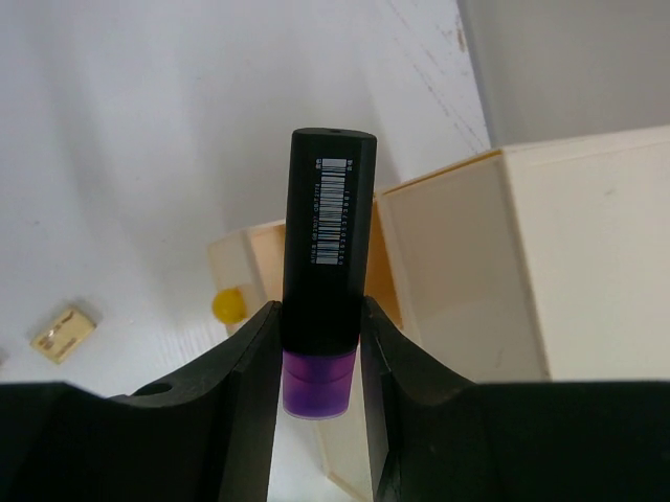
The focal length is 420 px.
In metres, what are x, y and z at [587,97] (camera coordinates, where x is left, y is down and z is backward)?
(-0.276, -0.172, -0.450)

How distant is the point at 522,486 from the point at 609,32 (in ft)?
1.751

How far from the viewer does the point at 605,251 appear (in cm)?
18.8

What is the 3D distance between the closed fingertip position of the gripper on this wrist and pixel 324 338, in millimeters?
17

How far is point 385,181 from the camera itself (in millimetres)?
432

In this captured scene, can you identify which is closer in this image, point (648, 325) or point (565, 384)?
point (565, 384)

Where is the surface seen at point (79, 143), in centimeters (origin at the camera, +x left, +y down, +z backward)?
(18.3, -7.8, -29.0)

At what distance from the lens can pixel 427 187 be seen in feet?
0.625

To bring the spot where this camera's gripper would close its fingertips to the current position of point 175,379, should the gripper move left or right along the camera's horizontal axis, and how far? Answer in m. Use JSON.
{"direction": "left", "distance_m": 0.026}

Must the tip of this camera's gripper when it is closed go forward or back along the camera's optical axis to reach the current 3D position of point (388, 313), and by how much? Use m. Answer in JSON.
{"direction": "forward", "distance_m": 0.091}

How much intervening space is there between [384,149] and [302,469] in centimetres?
31.8

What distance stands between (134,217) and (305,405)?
228 mm

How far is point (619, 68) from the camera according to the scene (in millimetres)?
420

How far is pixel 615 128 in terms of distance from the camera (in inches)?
17.11

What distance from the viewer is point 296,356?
0.447ft

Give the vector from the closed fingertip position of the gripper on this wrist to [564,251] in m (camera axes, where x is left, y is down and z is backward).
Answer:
(-0.099, -0.020, -0.021)

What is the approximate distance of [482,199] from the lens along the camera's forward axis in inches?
6.54

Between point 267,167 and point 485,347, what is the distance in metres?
0.250

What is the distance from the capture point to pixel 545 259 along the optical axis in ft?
0.533

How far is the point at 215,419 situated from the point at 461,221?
0.475ft

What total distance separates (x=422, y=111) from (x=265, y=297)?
360mm

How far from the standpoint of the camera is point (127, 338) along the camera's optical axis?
0.970 ft

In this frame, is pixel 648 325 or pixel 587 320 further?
pixel 648 325

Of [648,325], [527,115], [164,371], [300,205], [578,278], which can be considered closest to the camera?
[300,205]

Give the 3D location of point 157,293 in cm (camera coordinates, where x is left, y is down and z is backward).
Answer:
(13.4, 3.0, -30.9)

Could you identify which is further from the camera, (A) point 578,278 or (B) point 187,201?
(B) point 187,201

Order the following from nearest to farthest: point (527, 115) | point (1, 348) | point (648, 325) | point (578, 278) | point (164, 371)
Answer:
point (578, 278)
point (648, 325)
point (1, 348)
point (164, 371)
point (527, 115)
